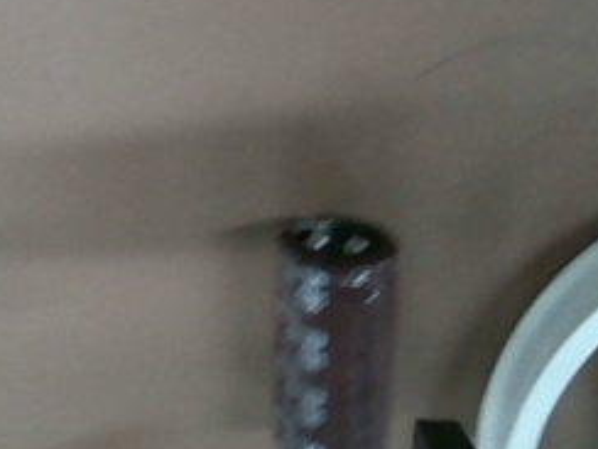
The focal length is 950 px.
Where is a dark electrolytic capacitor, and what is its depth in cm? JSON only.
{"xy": [339, 261], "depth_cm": 23.1}
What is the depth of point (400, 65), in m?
0.240
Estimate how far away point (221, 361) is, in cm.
26.6
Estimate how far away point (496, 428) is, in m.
0.258
